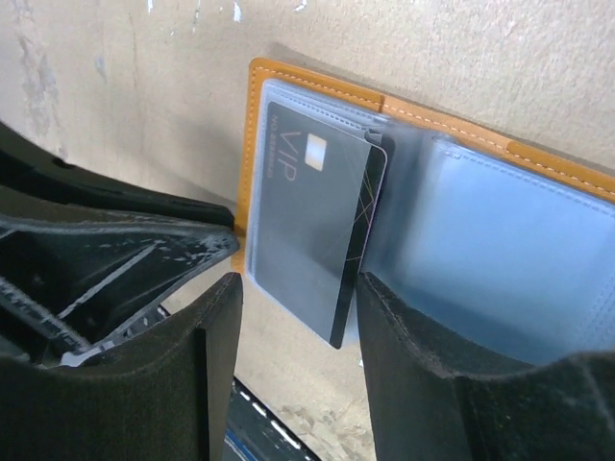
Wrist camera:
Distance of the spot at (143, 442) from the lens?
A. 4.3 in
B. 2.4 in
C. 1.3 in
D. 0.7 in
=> B
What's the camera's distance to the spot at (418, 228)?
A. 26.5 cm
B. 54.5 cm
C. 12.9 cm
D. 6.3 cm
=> C
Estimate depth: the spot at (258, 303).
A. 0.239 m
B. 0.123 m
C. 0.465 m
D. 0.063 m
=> A
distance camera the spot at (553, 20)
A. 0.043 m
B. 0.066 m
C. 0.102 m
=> C
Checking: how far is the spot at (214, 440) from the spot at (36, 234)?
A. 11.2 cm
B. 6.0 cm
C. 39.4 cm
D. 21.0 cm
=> A
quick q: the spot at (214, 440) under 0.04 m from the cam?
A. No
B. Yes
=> A
